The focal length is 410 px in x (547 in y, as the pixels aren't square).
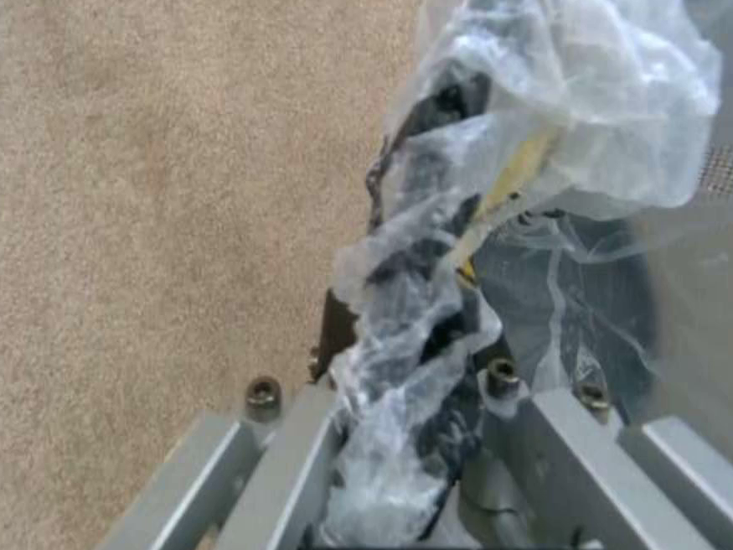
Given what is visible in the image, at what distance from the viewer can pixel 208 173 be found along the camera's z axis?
1.091ft

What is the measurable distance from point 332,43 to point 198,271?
0.183 metres

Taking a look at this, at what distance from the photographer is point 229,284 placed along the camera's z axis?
0.324 metres

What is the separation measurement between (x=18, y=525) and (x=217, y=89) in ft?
0.961

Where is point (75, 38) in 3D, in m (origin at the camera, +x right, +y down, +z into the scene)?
(-0.243, -0.149, 0.338)

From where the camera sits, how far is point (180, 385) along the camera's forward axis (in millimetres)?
314

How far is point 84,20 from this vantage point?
0.340m

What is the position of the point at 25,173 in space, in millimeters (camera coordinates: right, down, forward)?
(-275, -61, 324)

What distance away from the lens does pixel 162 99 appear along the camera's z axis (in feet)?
1.104

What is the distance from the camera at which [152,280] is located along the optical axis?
1.053 ft

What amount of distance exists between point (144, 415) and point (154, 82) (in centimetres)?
20.4

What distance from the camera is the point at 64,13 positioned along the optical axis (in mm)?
339

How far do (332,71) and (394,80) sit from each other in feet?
0.176

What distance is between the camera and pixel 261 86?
0.342m

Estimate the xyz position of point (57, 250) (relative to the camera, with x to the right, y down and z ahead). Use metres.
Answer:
(-0.246, -0.015, 0.319)

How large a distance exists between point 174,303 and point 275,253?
0.276 feet

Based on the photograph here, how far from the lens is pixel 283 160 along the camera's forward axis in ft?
1.107

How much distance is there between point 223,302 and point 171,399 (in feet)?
0.225
